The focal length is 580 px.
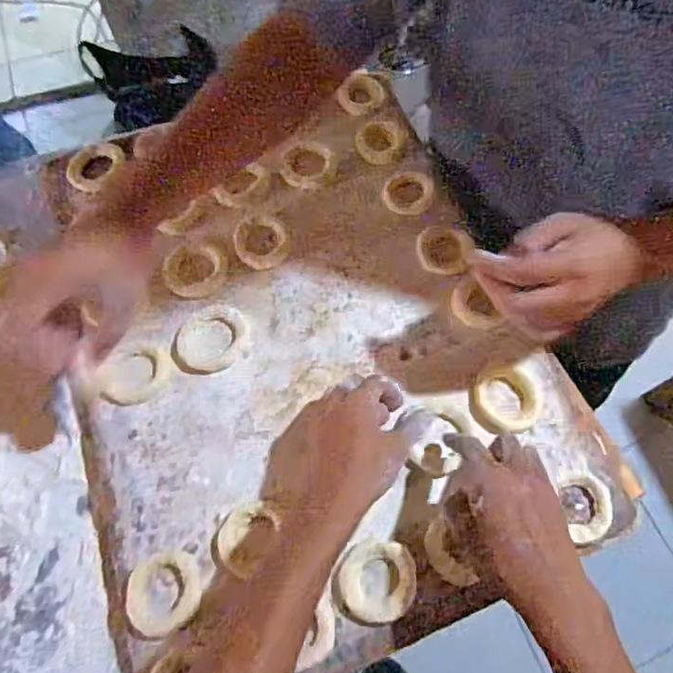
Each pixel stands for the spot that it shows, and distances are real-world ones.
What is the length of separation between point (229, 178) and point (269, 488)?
338 millimetres

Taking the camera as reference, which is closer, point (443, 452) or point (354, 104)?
point (443, 452)

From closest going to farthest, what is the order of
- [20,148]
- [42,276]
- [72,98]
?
[42,276] → [20,148] → [72,98]

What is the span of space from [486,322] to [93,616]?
421mm

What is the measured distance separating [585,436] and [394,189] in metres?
0.320

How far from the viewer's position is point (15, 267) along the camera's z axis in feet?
2.100

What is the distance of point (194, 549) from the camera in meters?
0.502

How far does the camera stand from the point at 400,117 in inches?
25.42

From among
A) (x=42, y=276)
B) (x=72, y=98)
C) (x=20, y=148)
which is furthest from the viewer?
(x=72, y=98)

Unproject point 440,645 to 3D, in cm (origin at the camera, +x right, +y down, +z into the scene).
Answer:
(14.0, 40.0, 79.1)

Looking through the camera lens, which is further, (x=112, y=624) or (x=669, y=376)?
(x=669, y=376)

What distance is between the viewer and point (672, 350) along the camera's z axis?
127.8cm

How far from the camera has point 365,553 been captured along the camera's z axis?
19.36 inches

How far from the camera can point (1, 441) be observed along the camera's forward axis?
561mm

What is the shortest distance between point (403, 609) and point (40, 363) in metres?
0.404

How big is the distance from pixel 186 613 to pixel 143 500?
0.320ft

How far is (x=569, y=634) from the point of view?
375mm

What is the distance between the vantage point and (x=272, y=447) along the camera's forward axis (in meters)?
0.533

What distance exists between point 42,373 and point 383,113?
0.449 m

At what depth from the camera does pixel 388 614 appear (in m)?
0.476

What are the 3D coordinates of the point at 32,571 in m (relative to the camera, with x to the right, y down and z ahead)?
(-0.250, 0.193, 0.524)

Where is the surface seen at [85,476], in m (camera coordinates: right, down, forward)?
(-0.221, 0.122, 0.549)
